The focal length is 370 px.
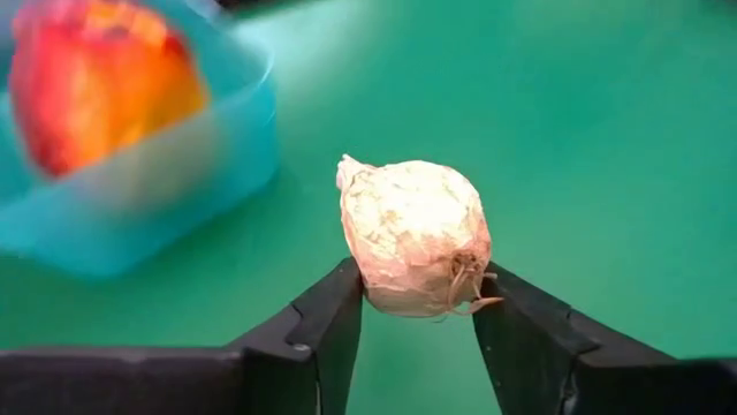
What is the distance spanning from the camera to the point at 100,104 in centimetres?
13.4

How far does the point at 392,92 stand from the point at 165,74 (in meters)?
0.15

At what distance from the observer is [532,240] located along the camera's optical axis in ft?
0.63

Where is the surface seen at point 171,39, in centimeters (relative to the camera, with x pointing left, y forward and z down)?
(8.0, 14.7, -6.8)

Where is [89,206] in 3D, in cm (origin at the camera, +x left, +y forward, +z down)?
(10.7, 14.0, -0.2)

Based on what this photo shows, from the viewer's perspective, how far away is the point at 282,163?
0.22 m

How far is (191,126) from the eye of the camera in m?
0.15

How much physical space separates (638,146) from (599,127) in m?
0.03

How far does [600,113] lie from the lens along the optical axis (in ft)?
0.81

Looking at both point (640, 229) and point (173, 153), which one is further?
point (640, 229)

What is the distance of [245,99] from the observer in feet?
0.49

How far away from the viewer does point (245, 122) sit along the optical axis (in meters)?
0.16

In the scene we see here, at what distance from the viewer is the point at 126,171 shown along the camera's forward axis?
0.465ft

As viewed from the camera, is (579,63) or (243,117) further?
(579,63)

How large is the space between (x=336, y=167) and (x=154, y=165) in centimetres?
9.6

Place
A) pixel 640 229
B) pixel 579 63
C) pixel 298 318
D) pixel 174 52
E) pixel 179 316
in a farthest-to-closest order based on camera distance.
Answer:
pixel 579 63 > pixel 640 229 > pixel 179 316 > pixel 174 52 > pixel 298 318

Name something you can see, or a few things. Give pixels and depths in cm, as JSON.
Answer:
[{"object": "white garlic bulb", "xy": [416, 231], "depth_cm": 8.7}, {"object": "red apple", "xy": [99, 85], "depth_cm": 13.4}]

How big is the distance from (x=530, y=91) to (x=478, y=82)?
0.04 m
